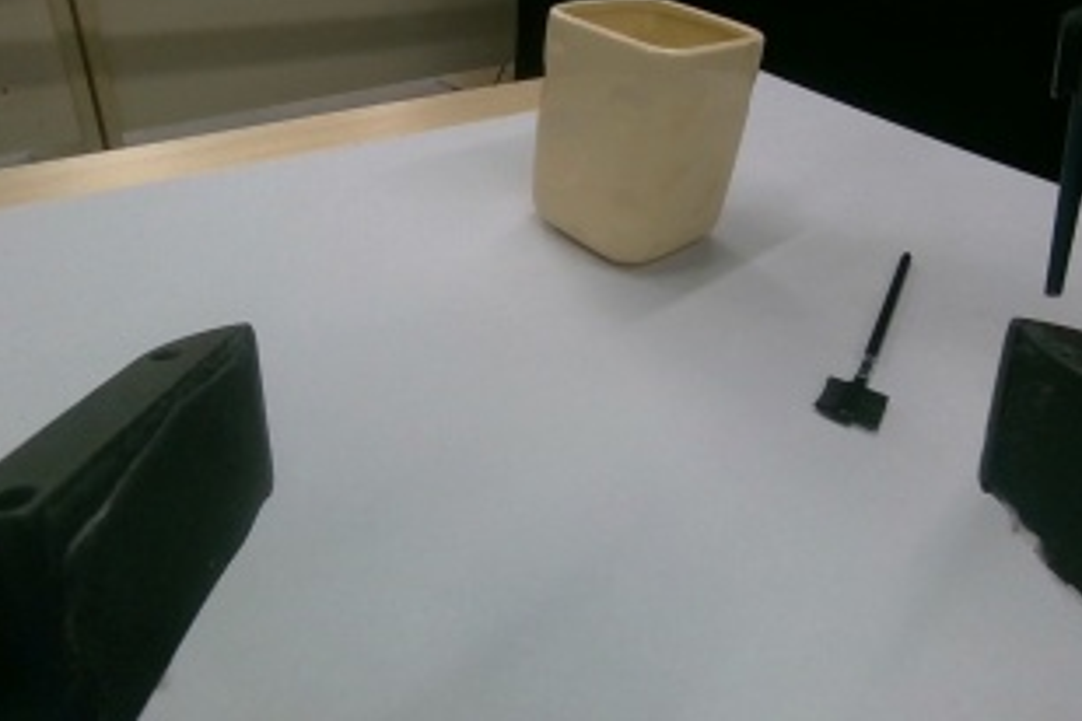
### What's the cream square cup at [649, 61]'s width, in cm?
9.7 centimeters, roughly.

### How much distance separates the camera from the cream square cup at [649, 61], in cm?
I'd say 31.7 centimeters.

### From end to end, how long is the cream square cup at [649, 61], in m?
Estimated 0.138 meters.

